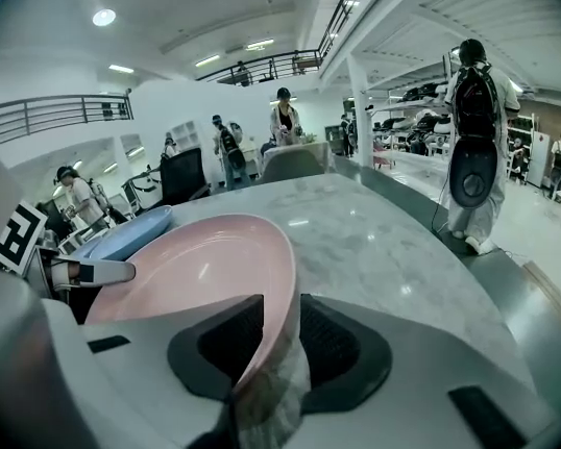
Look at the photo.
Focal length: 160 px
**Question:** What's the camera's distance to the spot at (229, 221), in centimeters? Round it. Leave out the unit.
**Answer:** 23

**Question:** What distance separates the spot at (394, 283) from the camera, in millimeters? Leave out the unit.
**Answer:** 116

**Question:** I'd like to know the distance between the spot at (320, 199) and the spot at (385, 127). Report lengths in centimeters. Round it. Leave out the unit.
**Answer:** 280

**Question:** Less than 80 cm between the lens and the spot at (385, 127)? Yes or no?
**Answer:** no

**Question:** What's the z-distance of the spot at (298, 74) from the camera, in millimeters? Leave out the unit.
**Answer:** 3727

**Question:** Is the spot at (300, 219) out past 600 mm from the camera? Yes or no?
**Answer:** no

